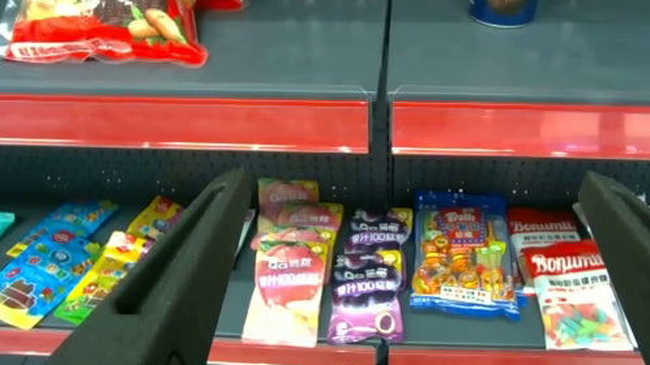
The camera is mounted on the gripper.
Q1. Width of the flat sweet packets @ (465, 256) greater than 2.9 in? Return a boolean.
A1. True

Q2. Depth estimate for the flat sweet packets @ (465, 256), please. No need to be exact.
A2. ~67 cm.

